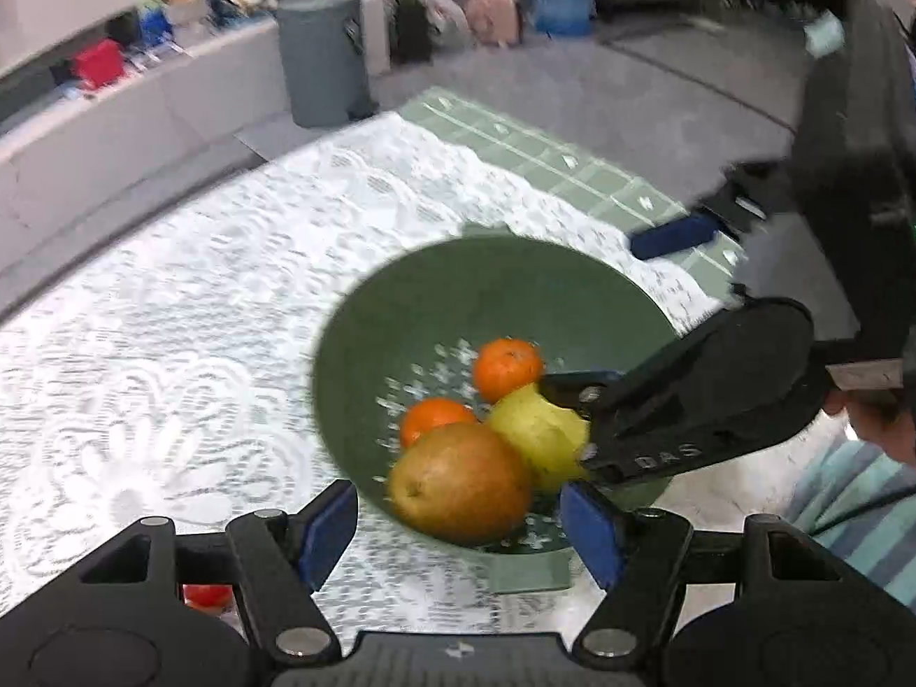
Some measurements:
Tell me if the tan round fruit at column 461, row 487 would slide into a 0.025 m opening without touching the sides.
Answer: Nope
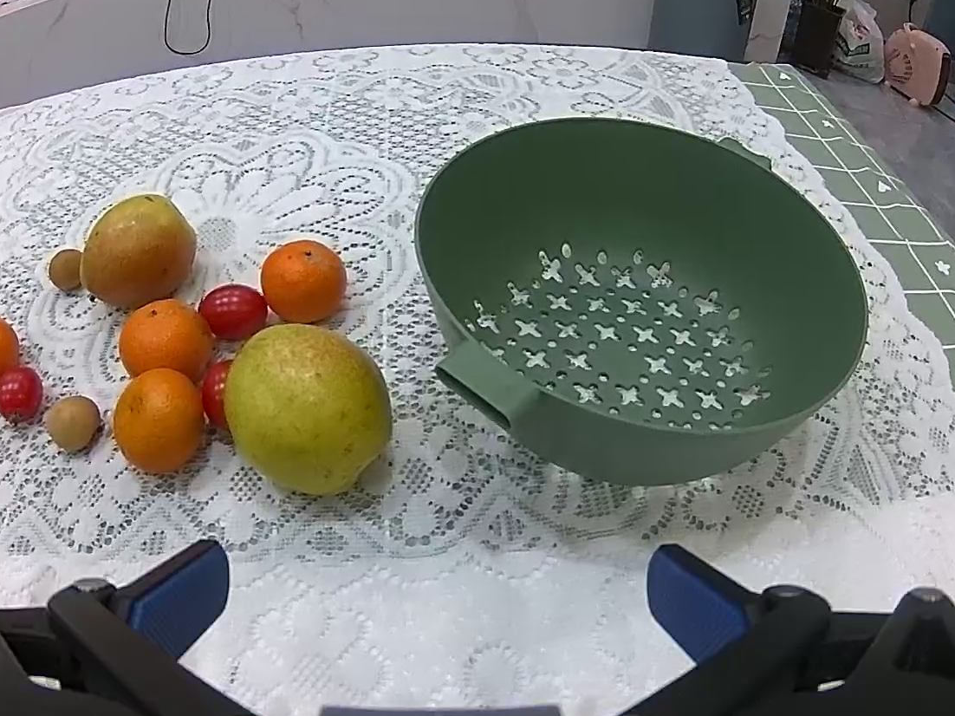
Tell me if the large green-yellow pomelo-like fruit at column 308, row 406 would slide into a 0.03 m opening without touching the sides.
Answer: Nope
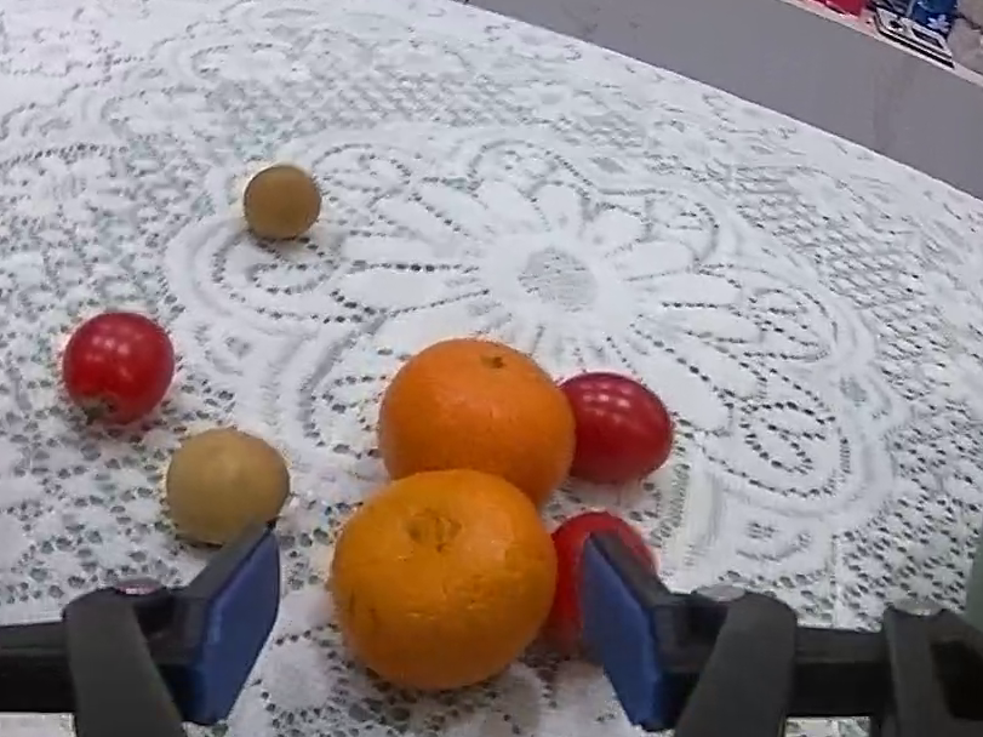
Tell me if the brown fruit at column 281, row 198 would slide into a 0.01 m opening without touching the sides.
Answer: Nope
